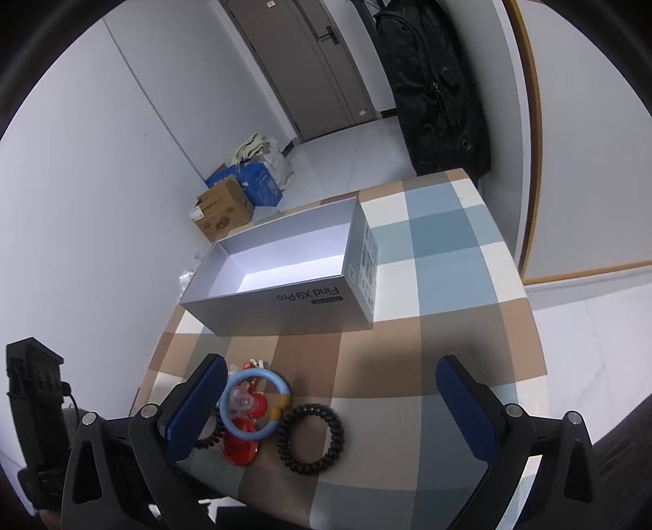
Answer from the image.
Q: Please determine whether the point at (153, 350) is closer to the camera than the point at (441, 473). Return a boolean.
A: False
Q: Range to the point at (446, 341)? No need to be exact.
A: About 16 centimetres
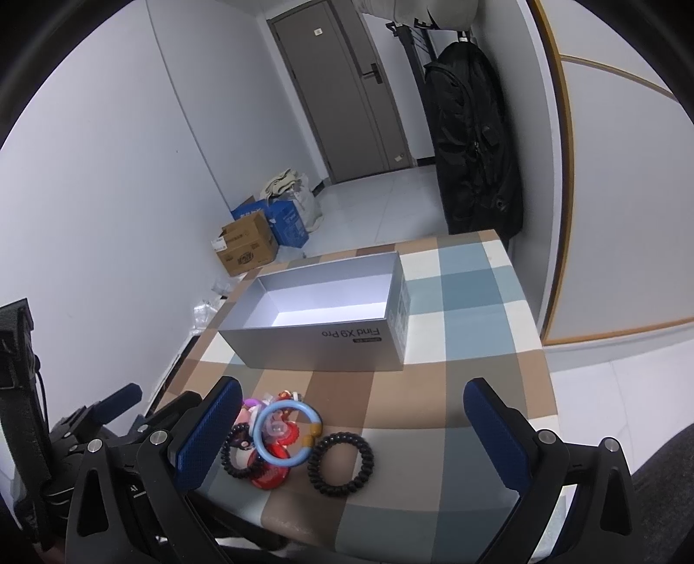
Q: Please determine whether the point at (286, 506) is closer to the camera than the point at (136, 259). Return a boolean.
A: True
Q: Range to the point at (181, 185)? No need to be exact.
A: About 101 centimetres
